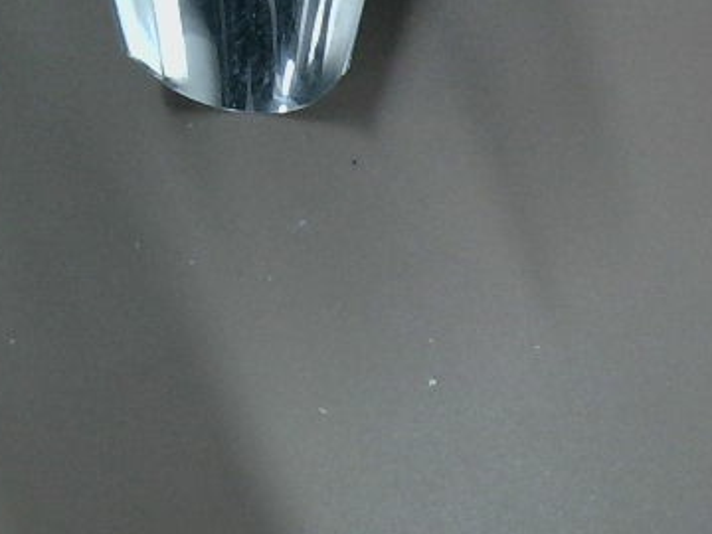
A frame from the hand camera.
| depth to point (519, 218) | 0.31 m. |
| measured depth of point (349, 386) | 0.31 m. |
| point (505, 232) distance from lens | 0.31 m. |
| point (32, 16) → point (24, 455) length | 0.15 m. |
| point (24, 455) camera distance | 0.32 m. |
